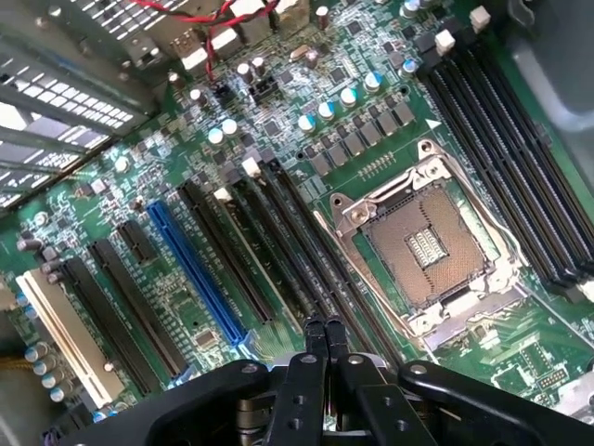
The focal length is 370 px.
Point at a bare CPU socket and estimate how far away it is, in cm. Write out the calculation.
Location: (425, 245)
Edge pixels: (399, 203), (455, 290)
Apparent size = sqrt((455 - 399)**2 + (290 - 203)**2) = 103 px
Actual size ~ 5.7 cm
Depth = focal length * actual size / apparent size = 370 * 5.7 / 103 = 20.5 cm
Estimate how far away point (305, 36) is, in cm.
19.9
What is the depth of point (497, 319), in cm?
20.3
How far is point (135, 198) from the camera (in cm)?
20.8
